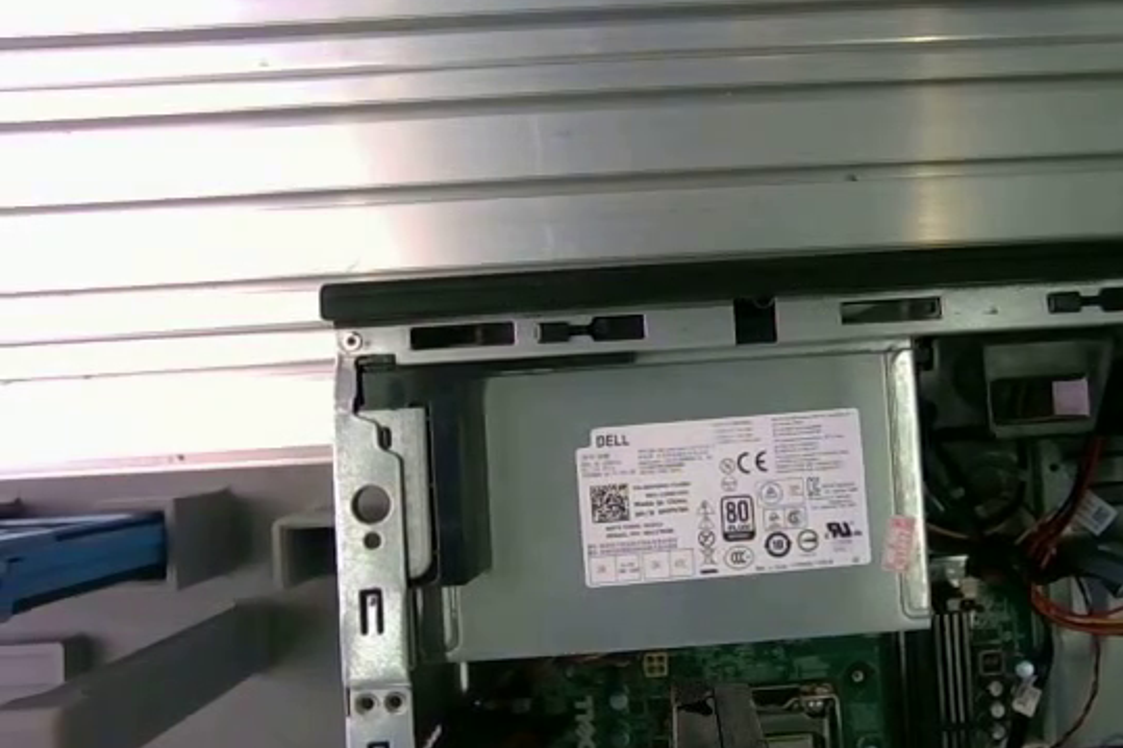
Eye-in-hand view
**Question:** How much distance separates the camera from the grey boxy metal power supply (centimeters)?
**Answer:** The grey boxy metal power supply appears at a camera distance of 22.1 centimeters.

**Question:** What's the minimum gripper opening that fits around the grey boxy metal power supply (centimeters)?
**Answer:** The width of the grey boxy metal power supply is 7.5 centimeters.

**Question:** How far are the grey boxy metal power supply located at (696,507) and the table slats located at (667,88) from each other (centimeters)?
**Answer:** Going straight from the grey boxy metal power supply to the table slats covers 24.0 centimeters.

